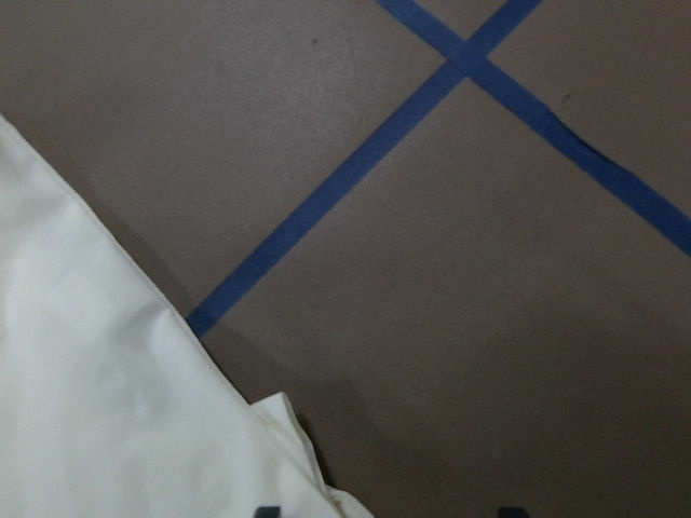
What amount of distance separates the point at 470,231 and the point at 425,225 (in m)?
0.016

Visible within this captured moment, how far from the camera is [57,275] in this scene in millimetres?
205

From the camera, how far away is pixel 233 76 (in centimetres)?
21.0

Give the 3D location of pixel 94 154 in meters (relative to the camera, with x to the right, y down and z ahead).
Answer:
(-0.109, -0.045, 0.216)

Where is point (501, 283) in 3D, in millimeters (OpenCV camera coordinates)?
(54, 9, 173)

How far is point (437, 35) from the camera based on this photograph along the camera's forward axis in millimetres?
195

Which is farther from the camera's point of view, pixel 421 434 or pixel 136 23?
pixel 136 23

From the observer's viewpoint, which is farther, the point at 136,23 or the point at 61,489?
the point at 136,23

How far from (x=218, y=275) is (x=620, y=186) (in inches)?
5.86

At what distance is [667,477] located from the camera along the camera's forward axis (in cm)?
15.3

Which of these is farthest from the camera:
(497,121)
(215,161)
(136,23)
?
(136,23)

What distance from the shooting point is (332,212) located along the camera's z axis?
7.48 inches

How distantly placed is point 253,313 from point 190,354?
0.088 feet

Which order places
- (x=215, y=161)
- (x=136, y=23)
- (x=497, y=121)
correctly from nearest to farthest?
(x=497, y=121) → (x=215, y=161) → (x=136, y=23)

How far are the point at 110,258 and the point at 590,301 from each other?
0.182m

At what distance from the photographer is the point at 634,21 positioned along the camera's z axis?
18.1 cm

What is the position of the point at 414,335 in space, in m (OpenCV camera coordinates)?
(0.024, 0.027, 0.176)

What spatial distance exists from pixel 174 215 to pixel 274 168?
0.046m

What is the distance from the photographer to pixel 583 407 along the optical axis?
0.161m

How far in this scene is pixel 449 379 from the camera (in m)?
0.171

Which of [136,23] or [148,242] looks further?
[136,23]

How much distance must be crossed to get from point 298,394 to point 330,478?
3.0 centimetres

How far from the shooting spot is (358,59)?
199 mm
